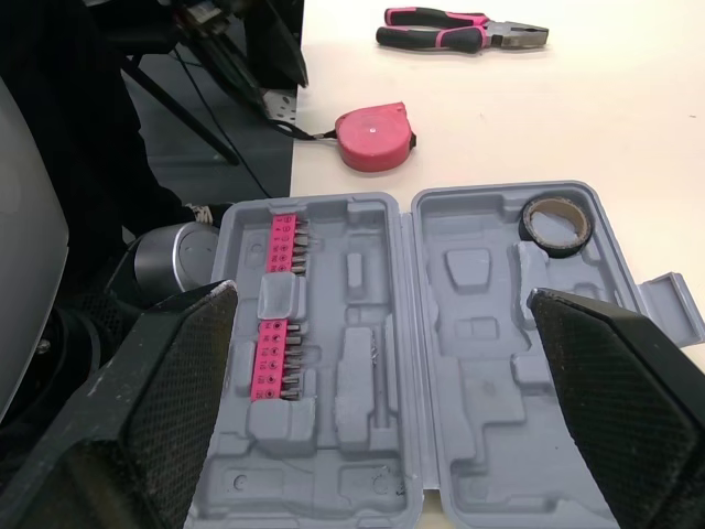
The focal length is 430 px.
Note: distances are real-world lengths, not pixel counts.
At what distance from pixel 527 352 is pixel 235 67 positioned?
28.7cm

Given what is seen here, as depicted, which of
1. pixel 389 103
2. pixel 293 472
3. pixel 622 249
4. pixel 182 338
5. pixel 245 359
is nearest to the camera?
pixel 182 338

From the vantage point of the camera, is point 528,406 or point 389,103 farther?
point 389,103

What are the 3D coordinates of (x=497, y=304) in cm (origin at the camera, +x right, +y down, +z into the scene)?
(8.4, 2.3, 25.3)

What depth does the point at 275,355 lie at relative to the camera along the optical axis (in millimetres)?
238

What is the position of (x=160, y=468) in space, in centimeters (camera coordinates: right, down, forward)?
(-2.8, 2.9, 6.1)

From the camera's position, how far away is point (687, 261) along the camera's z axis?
267mm

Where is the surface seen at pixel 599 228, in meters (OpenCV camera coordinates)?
(0.153, -0.024, 0.266)

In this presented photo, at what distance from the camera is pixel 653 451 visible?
0.201ft

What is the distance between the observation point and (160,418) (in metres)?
0.062

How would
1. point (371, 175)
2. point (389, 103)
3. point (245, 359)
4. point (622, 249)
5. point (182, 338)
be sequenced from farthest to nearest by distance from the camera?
point (389, 103) > point (371, 175) > point (622, 249) > point (245, 359) > point (182, 338)

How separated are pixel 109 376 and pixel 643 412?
0.077m

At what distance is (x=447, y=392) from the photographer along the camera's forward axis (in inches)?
8.90

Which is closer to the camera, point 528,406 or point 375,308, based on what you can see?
point 528,406

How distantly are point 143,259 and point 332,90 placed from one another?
0.216 m

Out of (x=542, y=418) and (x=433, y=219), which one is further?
(x=433, y=219)

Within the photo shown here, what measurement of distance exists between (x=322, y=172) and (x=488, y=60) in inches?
7.65

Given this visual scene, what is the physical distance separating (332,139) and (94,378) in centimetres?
31.8

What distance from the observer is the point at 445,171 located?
0.322m

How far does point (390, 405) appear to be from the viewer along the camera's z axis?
0.720 feet

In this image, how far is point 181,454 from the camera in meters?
0.068

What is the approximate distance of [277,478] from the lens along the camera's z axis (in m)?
0.213

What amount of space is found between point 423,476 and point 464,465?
0.074ft
